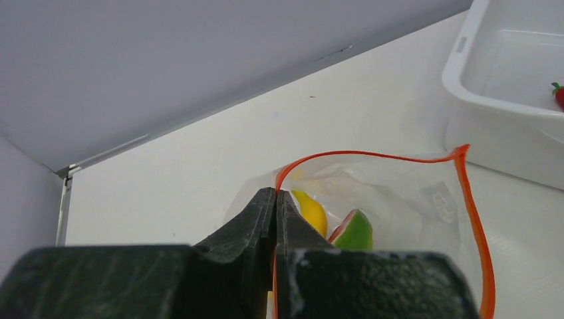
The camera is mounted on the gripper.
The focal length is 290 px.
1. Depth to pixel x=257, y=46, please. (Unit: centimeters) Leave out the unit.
60.5
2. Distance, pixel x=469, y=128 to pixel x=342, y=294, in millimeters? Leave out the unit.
429
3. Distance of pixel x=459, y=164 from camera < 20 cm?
No.
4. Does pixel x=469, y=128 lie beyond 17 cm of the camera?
Yes.
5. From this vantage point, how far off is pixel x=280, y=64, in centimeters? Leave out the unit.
65.3
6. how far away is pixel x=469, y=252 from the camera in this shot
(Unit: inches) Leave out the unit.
14.6
